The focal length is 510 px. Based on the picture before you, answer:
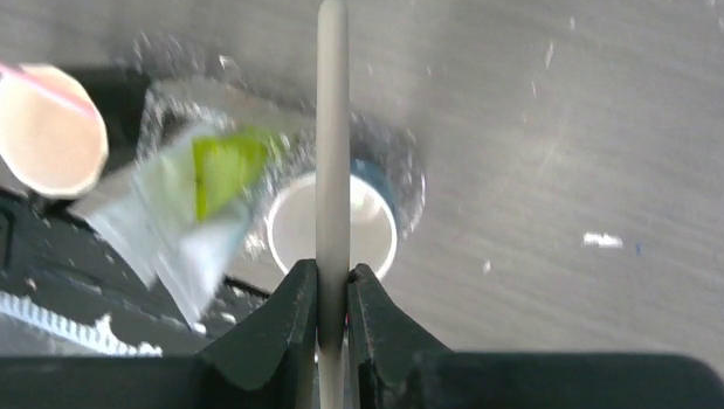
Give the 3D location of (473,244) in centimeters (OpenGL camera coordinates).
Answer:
(9.0, -3.3, -41.9)

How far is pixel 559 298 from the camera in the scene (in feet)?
1.388

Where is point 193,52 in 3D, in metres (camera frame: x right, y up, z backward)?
(-0.136, 0.123, -0.402)

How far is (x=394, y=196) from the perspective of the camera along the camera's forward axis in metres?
0.416

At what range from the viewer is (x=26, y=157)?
32.2 cm

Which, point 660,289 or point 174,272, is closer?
point 174,272

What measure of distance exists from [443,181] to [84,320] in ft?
1.246

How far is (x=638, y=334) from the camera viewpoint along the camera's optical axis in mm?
423

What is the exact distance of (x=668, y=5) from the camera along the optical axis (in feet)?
1.148

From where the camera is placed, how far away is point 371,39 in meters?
0.382

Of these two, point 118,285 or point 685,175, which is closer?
point 685,175

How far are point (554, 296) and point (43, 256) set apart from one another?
475 mm

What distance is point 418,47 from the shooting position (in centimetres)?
37.9

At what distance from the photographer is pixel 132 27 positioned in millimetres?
403

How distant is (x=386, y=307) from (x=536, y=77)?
0.319 m

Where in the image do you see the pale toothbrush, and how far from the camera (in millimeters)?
(330, 131), 132 millimeters

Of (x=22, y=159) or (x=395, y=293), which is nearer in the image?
(x=22, y=159)

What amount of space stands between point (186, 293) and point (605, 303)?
0.328 metres

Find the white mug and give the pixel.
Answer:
(366, 227)

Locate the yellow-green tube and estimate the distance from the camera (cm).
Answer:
(218, 171), 28.4 cm
